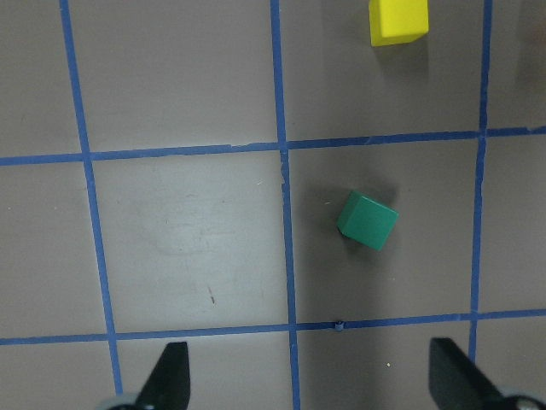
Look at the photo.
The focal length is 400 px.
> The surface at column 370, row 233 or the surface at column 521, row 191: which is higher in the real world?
The surface at column 370, row 233.
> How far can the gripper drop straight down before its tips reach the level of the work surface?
~34 centimeters.
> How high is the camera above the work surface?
~48 centimeters.
